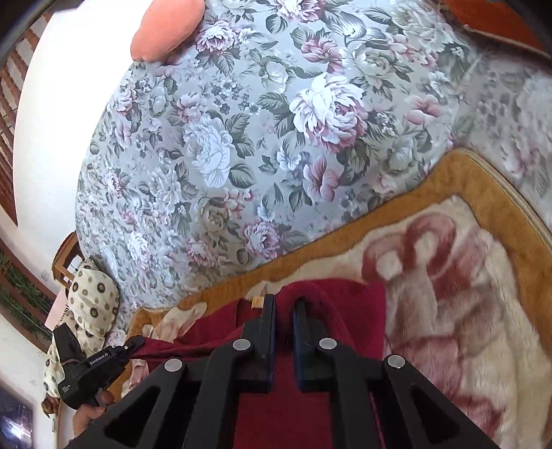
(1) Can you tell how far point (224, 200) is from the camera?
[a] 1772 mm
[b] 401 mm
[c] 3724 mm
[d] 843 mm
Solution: [b]
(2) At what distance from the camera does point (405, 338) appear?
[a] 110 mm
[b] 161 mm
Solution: [b]
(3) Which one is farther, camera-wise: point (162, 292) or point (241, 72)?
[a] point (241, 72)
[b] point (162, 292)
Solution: [b]
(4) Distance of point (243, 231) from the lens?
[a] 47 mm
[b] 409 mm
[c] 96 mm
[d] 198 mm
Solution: [b]
